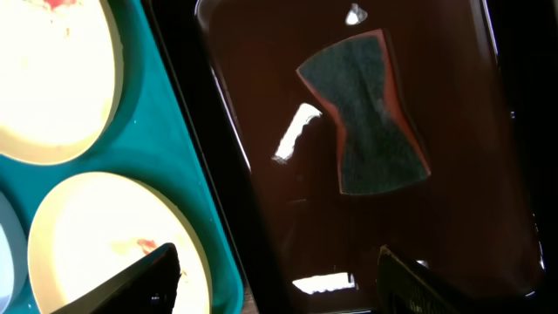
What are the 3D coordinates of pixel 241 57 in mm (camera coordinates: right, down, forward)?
(-25, -68, 196)

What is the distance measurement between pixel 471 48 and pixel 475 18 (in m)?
0.02

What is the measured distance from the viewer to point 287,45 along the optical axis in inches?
7.36

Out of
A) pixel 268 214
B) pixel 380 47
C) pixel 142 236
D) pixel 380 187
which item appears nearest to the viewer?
pixel 380 47

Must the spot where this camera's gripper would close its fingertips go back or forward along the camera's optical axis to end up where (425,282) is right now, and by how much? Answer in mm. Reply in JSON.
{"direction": "back", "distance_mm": 28}

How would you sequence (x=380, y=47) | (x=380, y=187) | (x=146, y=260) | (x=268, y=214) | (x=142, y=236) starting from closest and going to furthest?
(x=146, y=260), (x=380, y=47), (x=380, y=187), (x=268, y=214), (x=142, y=236)

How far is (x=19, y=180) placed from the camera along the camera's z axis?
27.5 cm

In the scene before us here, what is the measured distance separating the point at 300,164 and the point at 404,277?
130 mm

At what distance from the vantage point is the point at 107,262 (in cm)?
25.4

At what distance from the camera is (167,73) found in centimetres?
16.7

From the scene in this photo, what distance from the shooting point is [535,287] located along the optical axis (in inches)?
7.08

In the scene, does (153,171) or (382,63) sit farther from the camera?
(153,171)

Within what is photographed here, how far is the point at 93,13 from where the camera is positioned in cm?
20.1

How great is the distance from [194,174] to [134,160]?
5.7 centimetres

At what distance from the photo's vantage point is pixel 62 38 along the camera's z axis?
0.22m

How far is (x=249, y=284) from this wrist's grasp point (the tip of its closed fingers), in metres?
0.11

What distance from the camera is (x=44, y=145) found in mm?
242

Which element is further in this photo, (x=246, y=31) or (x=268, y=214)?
(x=268, y=214)

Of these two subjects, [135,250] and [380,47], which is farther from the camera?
[135,250]

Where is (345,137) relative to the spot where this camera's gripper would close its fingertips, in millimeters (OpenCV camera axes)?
(43, -46, 81)

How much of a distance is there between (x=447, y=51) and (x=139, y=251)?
0.898 feet

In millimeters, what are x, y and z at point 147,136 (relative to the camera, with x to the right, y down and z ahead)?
(-105, -16, 229)

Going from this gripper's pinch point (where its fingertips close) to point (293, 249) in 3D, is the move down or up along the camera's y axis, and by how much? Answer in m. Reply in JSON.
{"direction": "down", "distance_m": 0.036}

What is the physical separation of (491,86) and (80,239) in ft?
1.12

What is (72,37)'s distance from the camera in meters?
0.21

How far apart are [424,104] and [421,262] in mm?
108

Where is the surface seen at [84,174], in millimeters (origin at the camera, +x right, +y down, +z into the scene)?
(-156, 15, 228)
